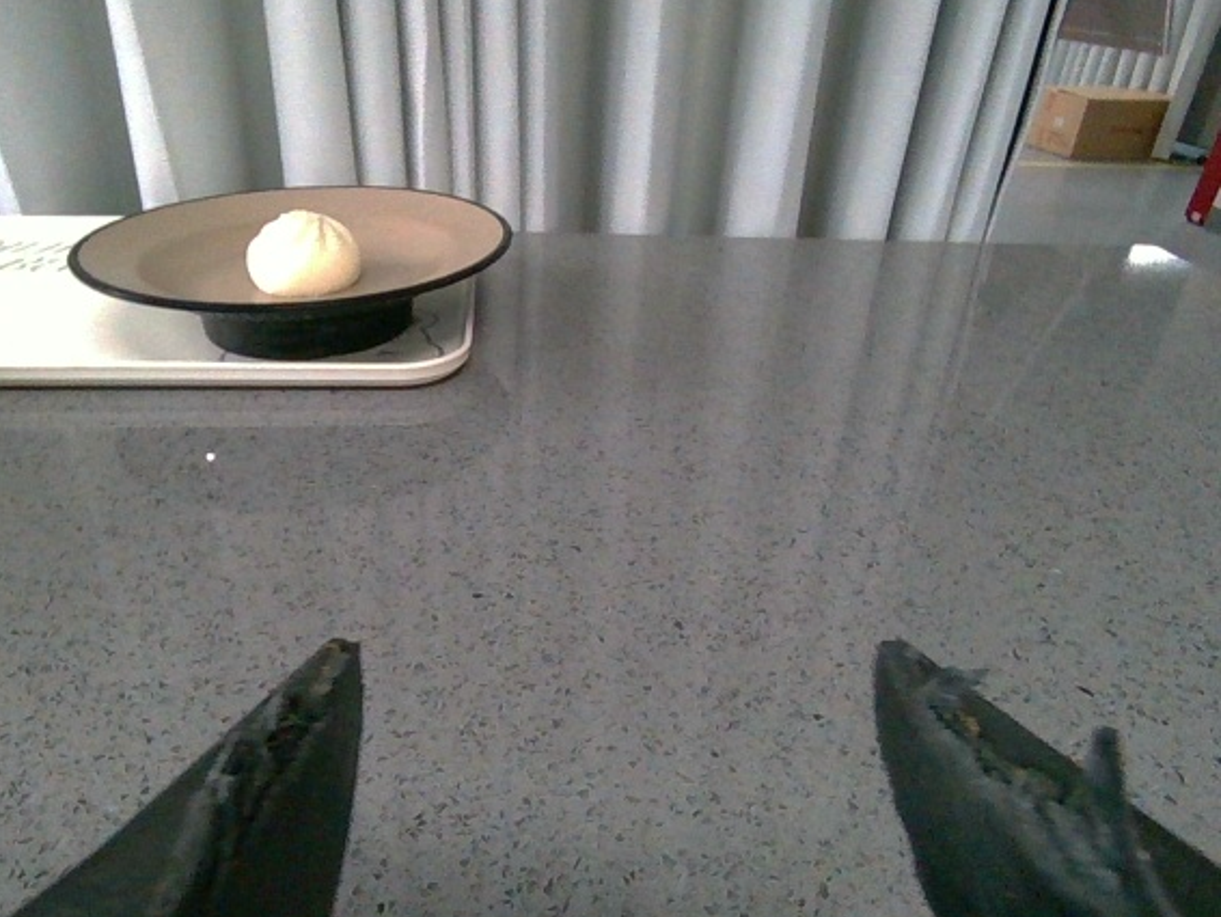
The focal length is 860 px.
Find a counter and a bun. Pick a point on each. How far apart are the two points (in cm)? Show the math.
Counter: pixel (704, 527), depth: about 31.9 cm
Bun: pixel (300, 253), depth: about 43.3 cm
Offset across the image: about 22.3 cm
Depth offset = 43.3 - 31.9 = 11.4 cm
Distance = sqrt(offset across the image^2 + depth offset^2) = sqrt(22.3^2 + 11.4^2) = 25.0 cm
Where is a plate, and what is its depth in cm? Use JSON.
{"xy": [426, 234], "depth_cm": 51.1}
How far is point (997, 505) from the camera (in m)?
0.337
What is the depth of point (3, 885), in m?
0.192
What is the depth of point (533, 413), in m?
0.400
